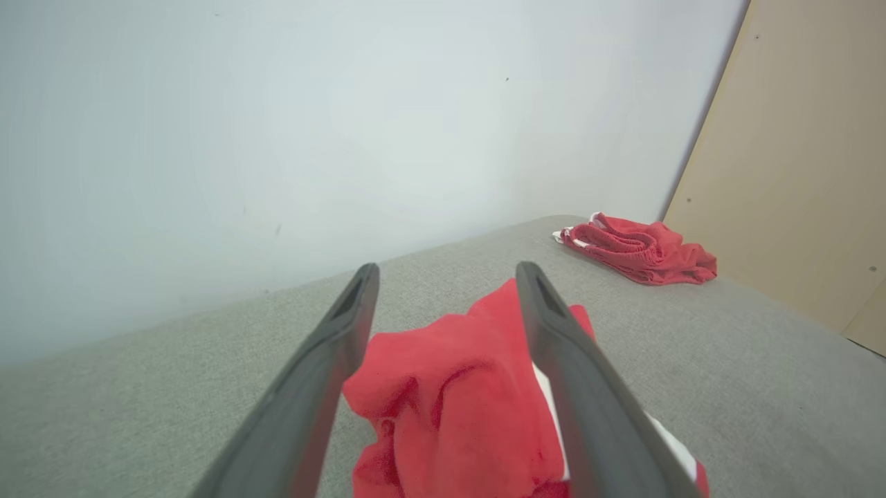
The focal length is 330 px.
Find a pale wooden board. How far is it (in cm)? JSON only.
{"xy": [783, 182], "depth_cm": 86.9}
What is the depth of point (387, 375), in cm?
14.6
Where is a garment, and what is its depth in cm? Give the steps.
Position in the image: (638, 247)
Edge pixels: (589, 221), (705, 281)
Apparent span = sqrt((705 - 589)^2 + (281 - 221)^2) = 131 px
Real span ≈ 17.4 cm
Depth = focal length * real span / apparent span = 330 * 17.4 / 131 = 43.8 cm
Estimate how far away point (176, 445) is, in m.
0.179
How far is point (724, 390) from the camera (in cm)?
28.2
